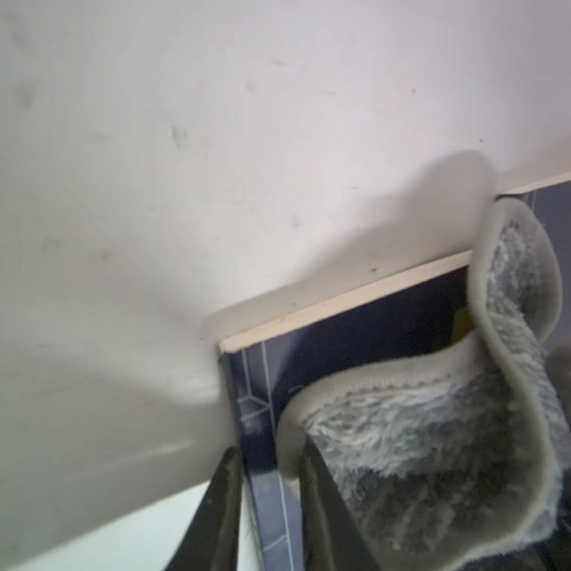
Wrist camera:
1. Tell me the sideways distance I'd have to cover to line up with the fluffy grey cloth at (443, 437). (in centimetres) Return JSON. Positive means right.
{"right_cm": 5.3}
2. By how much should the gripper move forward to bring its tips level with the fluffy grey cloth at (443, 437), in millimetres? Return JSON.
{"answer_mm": 7}
